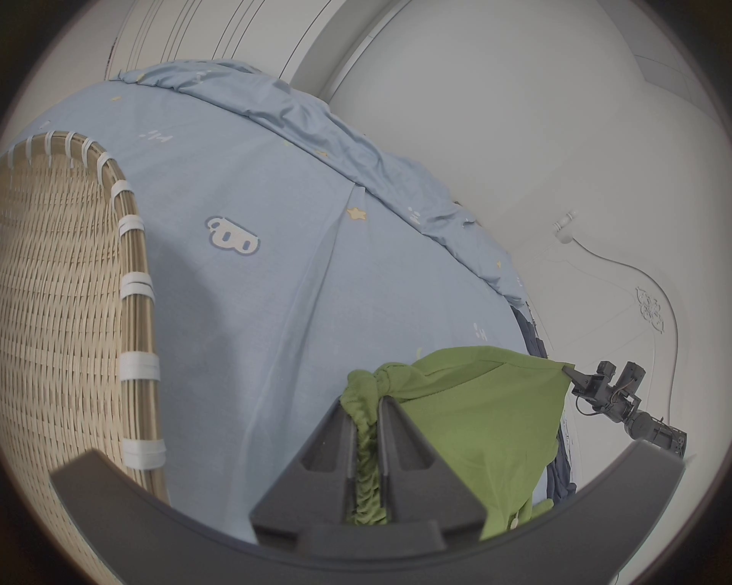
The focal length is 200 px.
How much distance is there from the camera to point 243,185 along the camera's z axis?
0.183m

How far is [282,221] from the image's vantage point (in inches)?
7.47

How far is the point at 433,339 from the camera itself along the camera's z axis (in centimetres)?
23.4

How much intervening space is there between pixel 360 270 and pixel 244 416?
0.574 ft

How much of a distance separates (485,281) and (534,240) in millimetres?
873

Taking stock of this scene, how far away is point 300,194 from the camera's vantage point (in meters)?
0.234

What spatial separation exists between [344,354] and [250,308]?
79 millimetres

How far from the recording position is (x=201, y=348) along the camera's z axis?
0.309ft

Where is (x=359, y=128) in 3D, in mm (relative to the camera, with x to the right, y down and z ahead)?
(-41, -1070, 1056)

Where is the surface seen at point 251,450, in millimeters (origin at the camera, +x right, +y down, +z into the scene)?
(-63, 87, 81)

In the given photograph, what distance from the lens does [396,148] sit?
44.82 inches

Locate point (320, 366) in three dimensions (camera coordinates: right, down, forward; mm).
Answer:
(-33, 53, 136)

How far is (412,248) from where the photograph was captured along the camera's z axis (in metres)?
0.342

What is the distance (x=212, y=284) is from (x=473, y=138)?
1.593 metres

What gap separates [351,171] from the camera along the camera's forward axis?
35.5 cm

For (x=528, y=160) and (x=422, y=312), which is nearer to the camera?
(x=422, y=312)

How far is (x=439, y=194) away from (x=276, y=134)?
0.459m

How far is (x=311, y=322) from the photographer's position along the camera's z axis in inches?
5.97

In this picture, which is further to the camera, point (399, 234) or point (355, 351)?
point (399, 234)

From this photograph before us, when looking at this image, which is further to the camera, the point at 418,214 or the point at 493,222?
the point at 493,222

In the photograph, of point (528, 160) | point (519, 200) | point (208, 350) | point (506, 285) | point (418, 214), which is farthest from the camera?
point (519, 200)

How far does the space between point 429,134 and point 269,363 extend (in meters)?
1.502

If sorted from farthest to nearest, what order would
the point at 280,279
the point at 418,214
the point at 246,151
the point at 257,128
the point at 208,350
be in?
the point at 418,214, the point at 257,128, the point at 246,151, the point at 280,279, the point at 208,350
